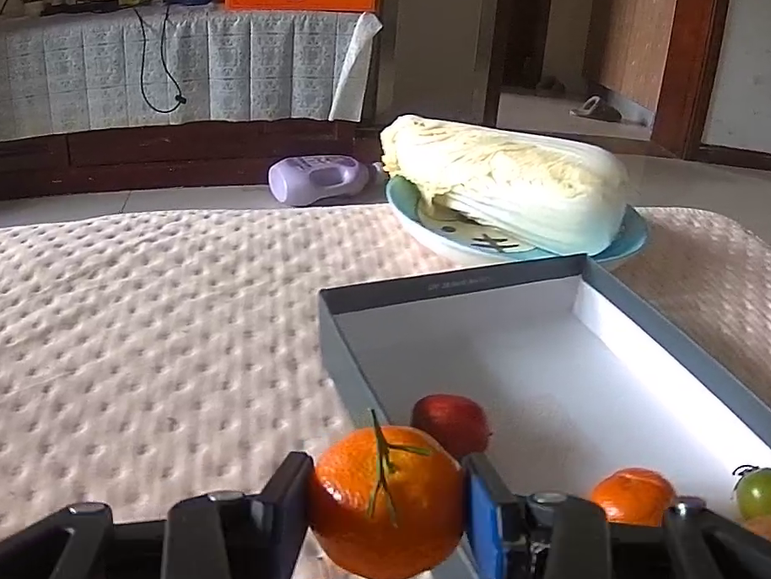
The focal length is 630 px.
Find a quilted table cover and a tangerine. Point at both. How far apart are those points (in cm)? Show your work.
Quilted table cover: pixel (54, 75), depth: about 147.2 cm
Tangerine: pixel (387, 494), depth: about 12.9 cm
Gap across the image: about 116.4 cm
Depth gap = 147.2 - 12.9 = 134.3 cm
Distance = sqrt(gap across the image^2 + depth gap^2) = sqrt(116.4^2 + 134.3^2) = 177.7 cm
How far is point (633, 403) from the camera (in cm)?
32.7
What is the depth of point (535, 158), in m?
0.438
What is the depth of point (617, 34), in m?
3.014
